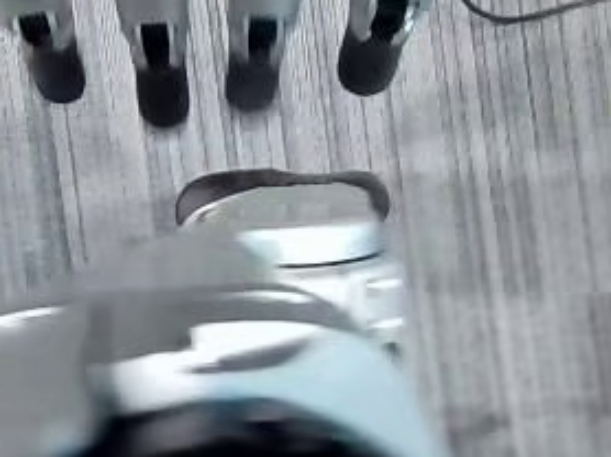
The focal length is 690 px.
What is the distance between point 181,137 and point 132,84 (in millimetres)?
63

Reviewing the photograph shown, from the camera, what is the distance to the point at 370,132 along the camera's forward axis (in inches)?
25.15

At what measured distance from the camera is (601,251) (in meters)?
0.676

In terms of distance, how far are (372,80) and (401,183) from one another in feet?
1.475

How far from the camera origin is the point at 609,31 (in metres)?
0.671

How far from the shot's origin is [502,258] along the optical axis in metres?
0.664

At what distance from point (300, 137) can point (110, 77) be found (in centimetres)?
17.7

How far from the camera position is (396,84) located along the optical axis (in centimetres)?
63.9

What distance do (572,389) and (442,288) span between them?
0.136m

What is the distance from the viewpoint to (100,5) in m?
0.562

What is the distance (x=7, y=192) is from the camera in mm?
599

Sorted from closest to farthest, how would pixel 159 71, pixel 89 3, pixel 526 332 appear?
pixel 159 71
pixel 89 3
pixel 526 332

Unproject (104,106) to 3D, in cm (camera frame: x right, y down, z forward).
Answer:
(-17.5, -10.7, 58.4)

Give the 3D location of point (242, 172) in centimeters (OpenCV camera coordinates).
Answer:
(-5.4, -5.0, 61.0)

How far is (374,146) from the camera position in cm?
64.1

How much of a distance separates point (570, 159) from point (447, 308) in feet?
0.561

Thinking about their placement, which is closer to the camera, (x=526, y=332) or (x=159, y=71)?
(x=159, y=71)

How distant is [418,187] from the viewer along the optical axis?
0.649 m

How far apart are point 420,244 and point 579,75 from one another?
205 millimetres

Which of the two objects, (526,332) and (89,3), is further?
(526,332)

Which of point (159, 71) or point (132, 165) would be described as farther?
point (132, 165)

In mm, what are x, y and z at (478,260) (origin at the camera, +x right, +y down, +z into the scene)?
(146, 25, 661)

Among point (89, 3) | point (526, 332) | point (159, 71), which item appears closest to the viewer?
point (159, 71)
